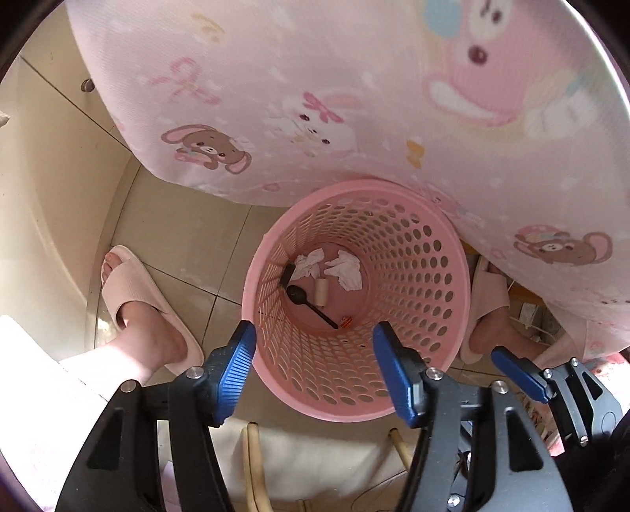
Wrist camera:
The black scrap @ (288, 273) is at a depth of 40 cm.
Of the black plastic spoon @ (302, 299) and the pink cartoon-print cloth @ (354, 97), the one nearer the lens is the pink cartoon-print cloth.
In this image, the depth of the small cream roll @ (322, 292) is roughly 42 cm.
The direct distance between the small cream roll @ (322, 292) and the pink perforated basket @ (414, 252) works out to 18 cm.
